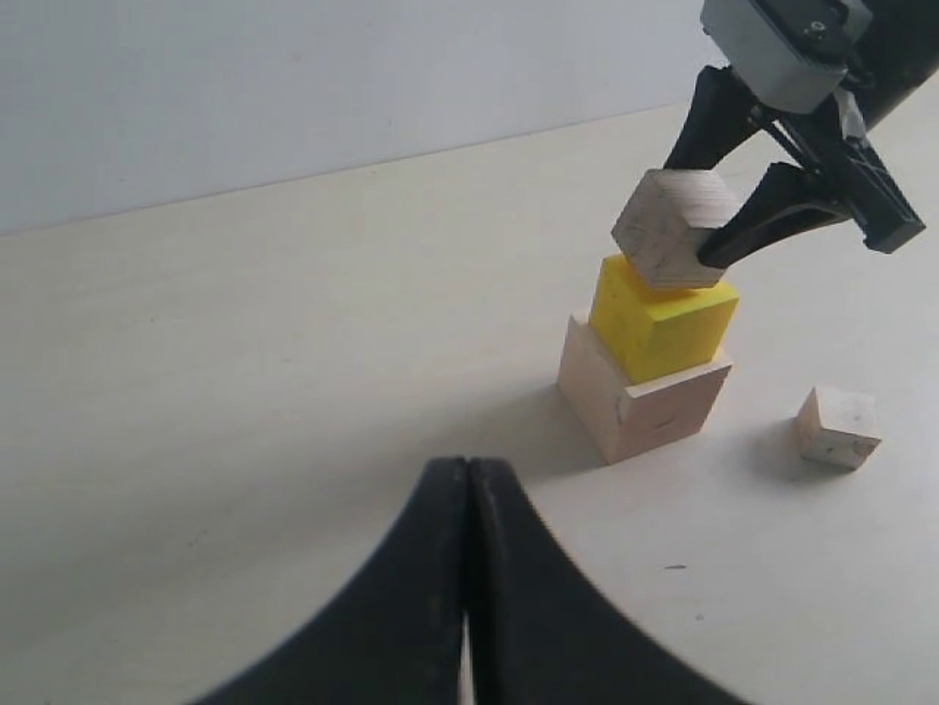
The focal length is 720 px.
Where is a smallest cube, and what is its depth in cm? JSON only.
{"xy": [837, 422], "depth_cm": 49.8}
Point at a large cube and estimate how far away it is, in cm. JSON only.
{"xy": [631, 419], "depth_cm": 47.3}
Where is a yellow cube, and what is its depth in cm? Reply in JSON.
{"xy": [660, 334], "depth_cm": 42.8}
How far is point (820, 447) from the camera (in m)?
0.508
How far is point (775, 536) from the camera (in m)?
0.478
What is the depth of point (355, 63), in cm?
66.4
